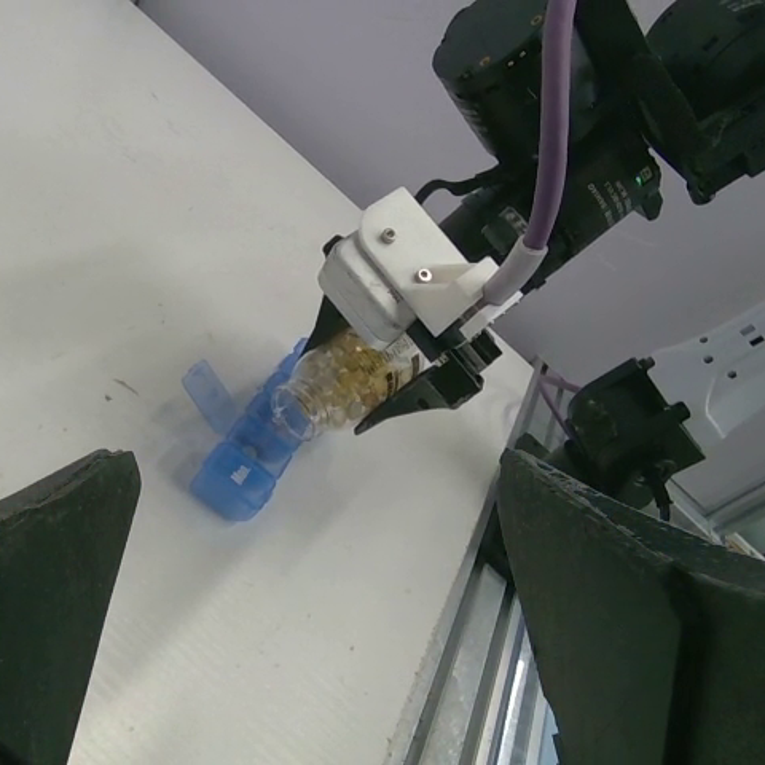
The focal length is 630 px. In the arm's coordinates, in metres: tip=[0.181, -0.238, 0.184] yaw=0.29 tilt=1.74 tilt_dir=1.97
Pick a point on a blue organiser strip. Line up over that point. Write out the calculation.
Blue organiser strip: at (235, 482)
Where the gripper would land: (80, 720)
Error right in the image ≈ 0.037 m
Error up in the image ≈ 0.121 m
Image right, in the arm's axes = (cos(yaw), sin(yaw)) = (cos(0.29), sin(0.29)) = (0.958, 0.286)
Image up, in the arm's axes = (-sin(yaw), cos(yaw)) = (-0.286, 0.958)
Move = error right * image right + error up * image up = 0.037 * (0.958, 0.286) + 0.121 * (-0.286, 0.958) = (0.001, 0.127) m
Target = tip + move = (0.181, -0.238) + (0.001, 0.127) = (0.182, -0.111) m
Length of the move = sqrt(0.001^2 + 0.127^2) = 0.127 m
Lined up before moving (within 0.02 m)? 0.127 >= 0.02, so no
